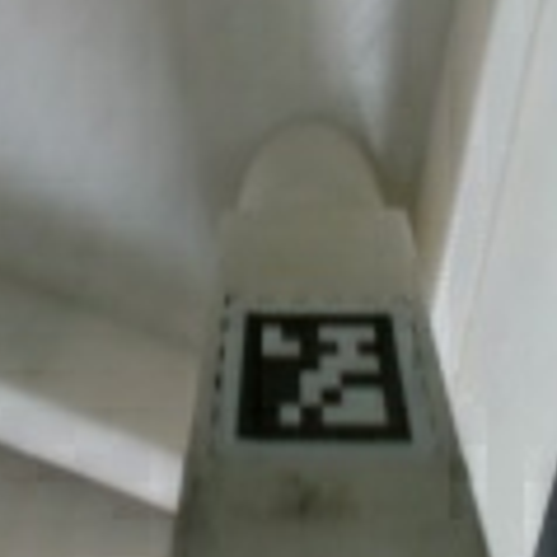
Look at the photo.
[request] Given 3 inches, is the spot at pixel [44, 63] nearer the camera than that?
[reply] no
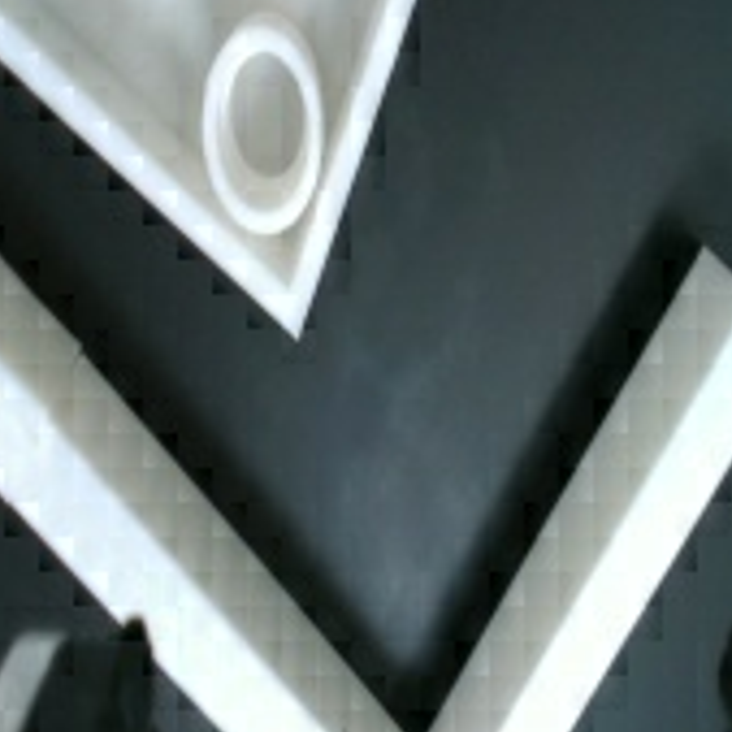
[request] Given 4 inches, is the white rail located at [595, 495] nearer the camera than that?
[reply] no
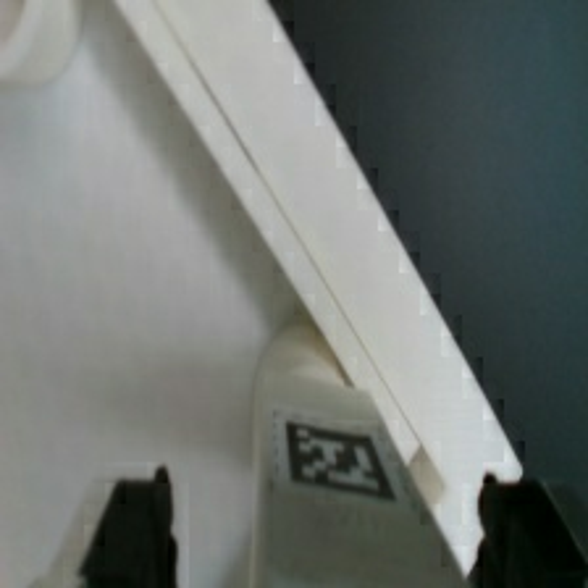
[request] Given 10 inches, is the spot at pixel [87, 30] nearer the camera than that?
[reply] yes
